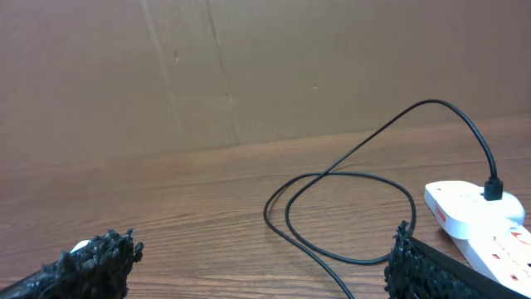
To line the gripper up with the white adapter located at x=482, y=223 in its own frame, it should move 21 centimeters right and 10 centimeters down.
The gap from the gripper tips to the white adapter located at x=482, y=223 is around 27 centimeters.
